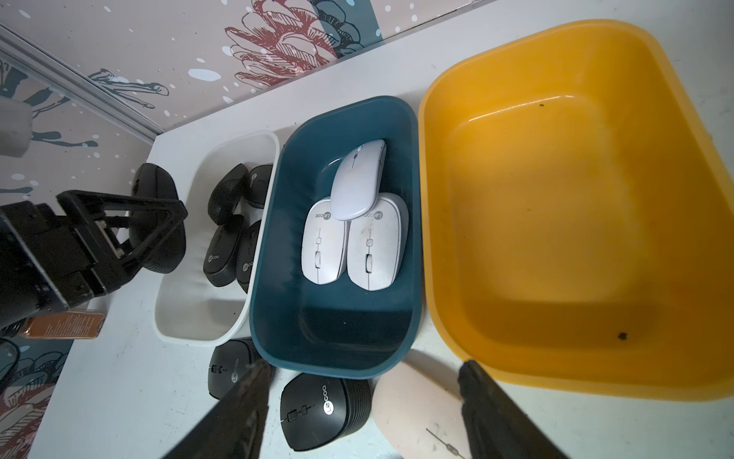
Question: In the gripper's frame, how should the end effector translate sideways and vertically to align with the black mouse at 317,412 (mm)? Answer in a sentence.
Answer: To center the black mouse at 317,412 on the tool axis, the gripper moves 42 mm to the left and 147 mm down.

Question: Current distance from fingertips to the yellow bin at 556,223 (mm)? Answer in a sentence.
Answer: The gap from the gripper tips to the yellow bin at 556,223 is around 212 mm.

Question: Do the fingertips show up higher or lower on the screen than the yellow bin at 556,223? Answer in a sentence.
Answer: In the photo, the fingertips appear lower than the yellow bin at 556,223.

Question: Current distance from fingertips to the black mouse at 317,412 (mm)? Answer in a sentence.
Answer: The gap from the gripper tips to the black mouse at 317,412 is around 168 mm.

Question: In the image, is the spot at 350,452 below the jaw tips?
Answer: Yes.

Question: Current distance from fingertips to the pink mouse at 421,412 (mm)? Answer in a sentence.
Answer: The gap from the gripper tips to the pink mouse at 421,412 is around 137 mm.

